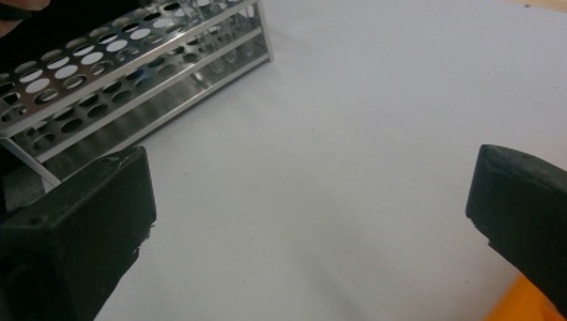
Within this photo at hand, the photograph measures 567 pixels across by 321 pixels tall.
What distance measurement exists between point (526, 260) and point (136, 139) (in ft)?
0.971

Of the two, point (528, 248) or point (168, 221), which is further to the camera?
point (168, 221)

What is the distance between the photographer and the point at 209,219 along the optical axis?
23.2 centimetres

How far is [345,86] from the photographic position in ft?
0.992

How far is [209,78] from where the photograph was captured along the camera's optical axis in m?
0.320

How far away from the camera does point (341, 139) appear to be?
0.260 meters

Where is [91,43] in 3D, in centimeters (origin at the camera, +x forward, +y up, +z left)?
(29.0, 10.8, 17.5)

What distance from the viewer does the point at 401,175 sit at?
0.227 meters

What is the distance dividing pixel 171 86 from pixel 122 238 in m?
0.262

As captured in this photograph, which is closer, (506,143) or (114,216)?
(114,216)

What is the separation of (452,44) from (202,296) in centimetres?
32.2

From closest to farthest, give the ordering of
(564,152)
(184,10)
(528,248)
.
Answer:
1. (528,248)
2. (564,152)
3. (184,10)

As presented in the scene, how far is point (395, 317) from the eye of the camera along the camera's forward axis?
0.169 meters

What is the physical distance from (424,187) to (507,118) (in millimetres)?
96

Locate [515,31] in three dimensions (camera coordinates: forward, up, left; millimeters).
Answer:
(311, 129, -232)

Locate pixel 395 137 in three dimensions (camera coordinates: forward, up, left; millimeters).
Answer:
(250, 18, -89)

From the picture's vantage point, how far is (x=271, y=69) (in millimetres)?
343

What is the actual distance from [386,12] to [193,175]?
0.301m

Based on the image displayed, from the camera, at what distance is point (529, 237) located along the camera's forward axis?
7.0 centimetres

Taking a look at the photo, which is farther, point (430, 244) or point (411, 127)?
point (411, 127)

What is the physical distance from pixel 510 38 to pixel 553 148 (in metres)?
0.146

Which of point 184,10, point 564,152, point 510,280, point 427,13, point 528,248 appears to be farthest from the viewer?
point 427,13

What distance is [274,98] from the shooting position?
12.21 inches
